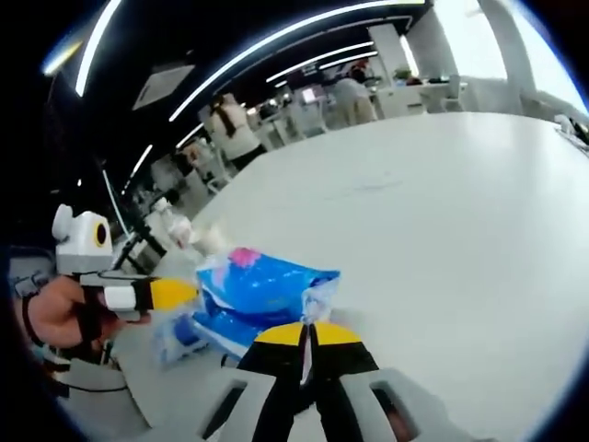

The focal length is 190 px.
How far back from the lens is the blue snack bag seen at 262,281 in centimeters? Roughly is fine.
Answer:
16 cm
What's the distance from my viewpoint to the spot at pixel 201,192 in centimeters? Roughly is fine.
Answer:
382 cm
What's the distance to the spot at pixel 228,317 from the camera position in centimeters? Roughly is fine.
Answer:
15 cm
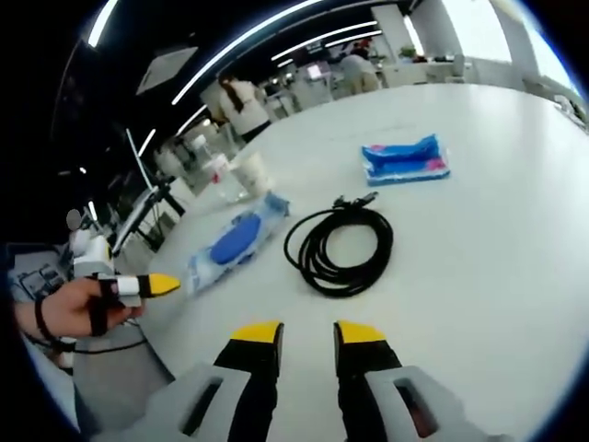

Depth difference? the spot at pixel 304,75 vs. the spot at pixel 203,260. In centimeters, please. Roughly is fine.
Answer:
222 cm
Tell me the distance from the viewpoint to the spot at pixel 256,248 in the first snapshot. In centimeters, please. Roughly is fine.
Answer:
36 cm
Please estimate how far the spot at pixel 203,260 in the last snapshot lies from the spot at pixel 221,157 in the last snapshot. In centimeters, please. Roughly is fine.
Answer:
22 cm
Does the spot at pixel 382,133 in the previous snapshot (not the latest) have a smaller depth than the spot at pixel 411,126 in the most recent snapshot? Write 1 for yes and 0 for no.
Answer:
0
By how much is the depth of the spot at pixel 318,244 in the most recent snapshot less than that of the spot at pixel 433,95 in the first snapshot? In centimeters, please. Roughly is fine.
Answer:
176 cm
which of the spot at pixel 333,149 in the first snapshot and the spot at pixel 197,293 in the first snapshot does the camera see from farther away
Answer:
the spot at pixel 333,149 in the first snapshot
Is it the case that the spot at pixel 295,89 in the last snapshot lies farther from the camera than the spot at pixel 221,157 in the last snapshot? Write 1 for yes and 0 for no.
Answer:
1
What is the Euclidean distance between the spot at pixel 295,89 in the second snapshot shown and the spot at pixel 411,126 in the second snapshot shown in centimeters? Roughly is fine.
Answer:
340 cm
